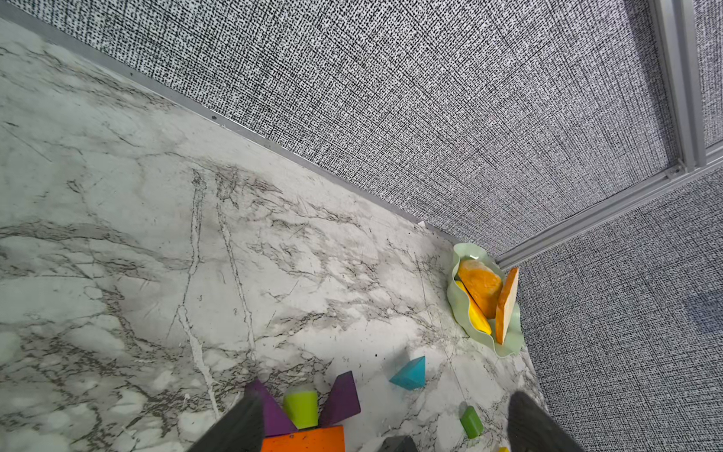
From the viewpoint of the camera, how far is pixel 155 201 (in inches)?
11.73

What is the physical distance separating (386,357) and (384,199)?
0.309 metres

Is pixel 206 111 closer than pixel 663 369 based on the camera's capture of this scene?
Yes

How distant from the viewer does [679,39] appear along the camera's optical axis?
0.365m

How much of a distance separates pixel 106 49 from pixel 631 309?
970 millimetres

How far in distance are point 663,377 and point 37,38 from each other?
40.11 inches

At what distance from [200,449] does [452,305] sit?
1.650ft

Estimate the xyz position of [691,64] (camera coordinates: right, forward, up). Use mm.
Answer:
(466, 391, 214)

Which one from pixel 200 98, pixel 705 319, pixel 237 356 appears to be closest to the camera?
pixel 237 356

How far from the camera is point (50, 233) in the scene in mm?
238

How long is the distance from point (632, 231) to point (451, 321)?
492mm

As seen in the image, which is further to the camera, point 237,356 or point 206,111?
point 206,111

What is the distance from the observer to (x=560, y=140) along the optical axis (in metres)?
0.529

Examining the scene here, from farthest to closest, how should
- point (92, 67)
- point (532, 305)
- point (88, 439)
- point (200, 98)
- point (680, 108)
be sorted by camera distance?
point (532, 305) → point (680, 108) → point (200, 98) → point (92, 67) → point (88, 439)

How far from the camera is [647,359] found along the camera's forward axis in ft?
1.782

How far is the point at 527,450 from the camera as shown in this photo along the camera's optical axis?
74 mm

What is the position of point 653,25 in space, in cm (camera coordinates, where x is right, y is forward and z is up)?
(38.9, 37.5, 25.0)

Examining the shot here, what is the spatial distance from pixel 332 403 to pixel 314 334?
0.239 ft

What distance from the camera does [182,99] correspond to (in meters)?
0.397

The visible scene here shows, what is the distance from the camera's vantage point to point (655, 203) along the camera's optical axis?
0.613m

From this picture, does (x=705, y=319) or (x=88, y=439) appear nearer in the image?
(x=88, y=439)

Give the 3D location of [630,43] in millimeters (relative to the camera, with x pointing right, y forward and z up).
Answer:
(382, 401, 243)

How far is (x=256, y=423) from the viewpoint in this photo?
91mm
